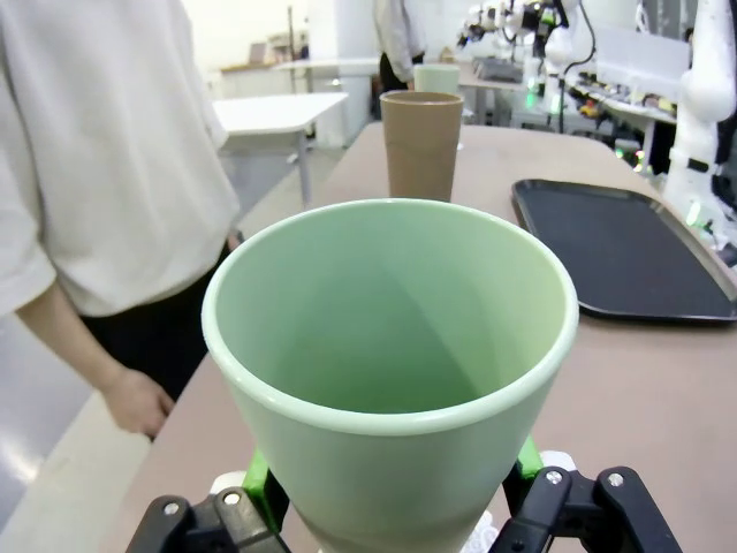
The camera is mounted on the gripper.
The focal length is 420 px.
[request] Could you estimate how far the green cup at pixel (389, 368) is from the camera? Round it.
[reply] 0.14m
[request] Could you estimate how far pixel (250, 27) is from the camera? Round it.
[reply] 3.90m
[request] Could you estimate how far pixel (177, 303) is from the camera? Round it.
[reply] 0.53m
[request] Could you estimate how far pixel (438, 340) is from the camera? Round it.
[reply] 0.13m
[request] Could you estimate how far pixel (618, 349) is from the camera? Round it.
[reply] 0.32m
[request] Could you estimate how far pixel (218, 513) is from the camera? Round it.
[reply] 0.09m
